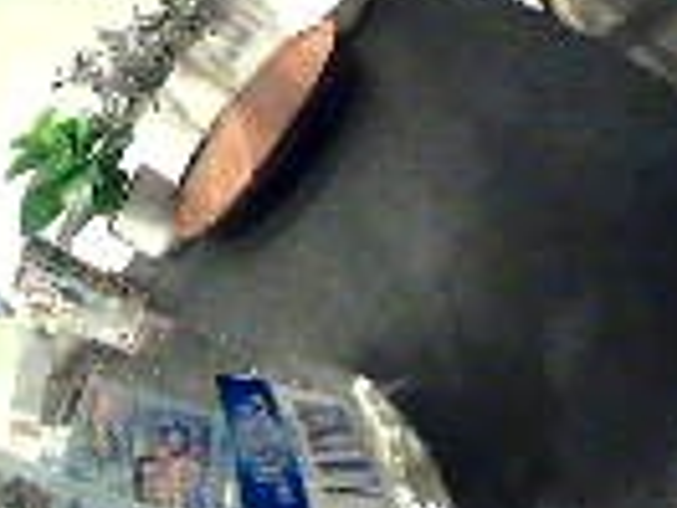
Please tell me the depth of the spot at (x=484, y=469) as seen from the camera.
The distance from the camera to the spot at (x=484, y=469) is 0.118m.

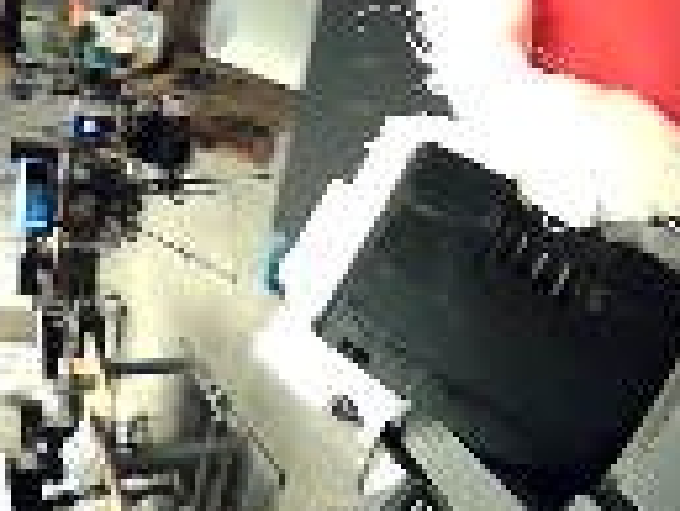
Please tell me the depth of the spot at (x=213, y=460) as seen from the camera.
The distance from the camera to the spot at (x=213, y=460) is 2.338m.

